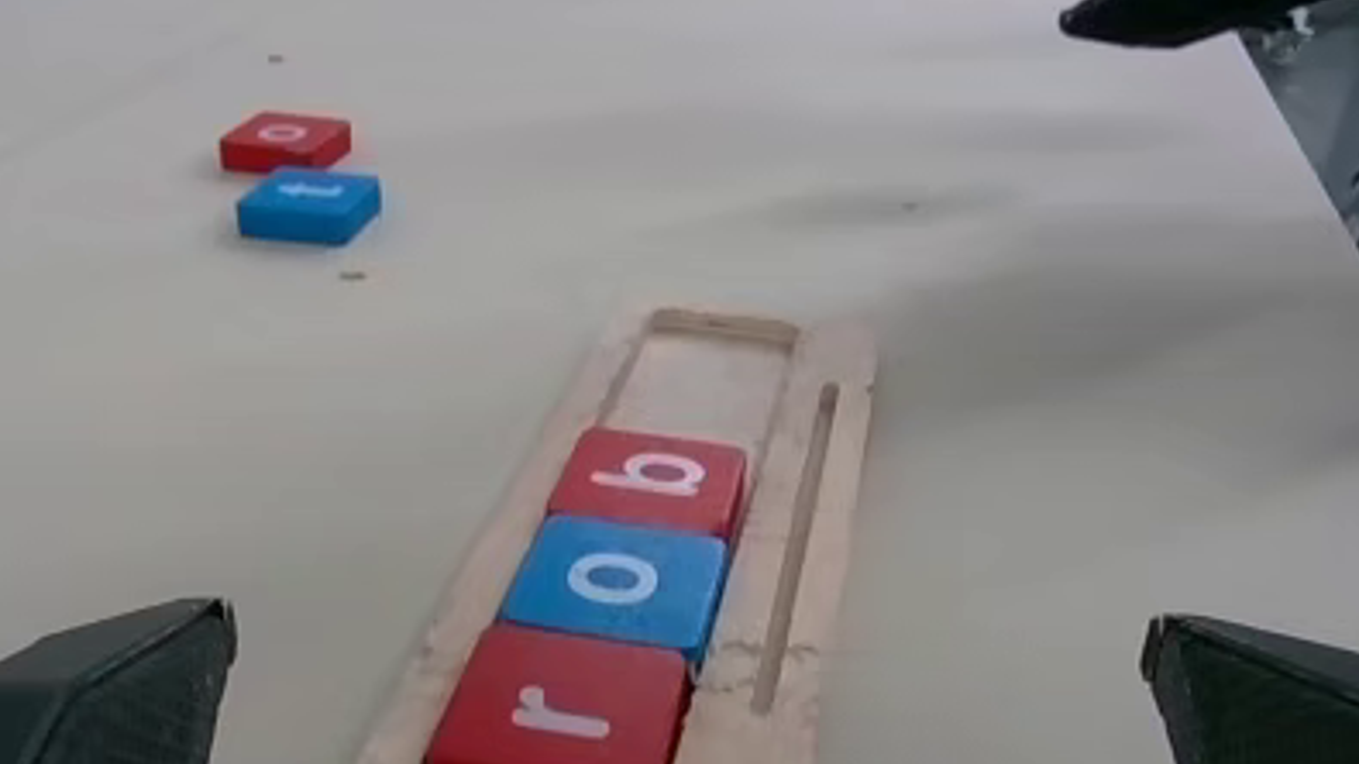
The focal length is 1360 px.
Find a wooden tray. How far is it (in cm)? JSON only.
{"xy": [779, 390], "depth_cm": 31.8}
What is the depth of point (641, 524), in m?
0.250
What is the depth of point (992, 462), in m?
0.301
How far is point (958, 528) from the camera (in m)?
0.279
